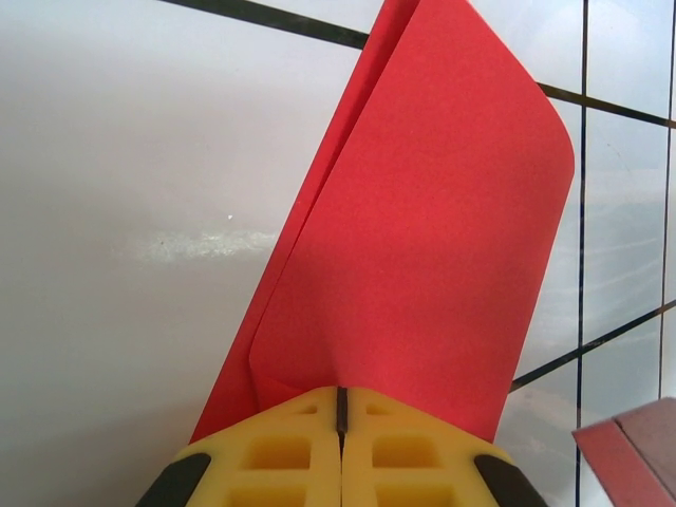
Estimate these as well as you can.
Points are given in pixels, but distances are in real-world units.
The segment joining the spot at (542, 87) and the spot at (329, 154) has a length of 4 inches.
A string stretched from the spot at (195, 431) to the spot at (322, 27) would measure 3 inches.
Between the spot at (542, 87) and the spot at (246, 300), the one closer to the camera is the spot at (246, 300).
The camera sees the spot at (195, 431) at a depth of 3 inches.
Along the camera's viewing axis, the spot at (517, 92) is 5 inches out.
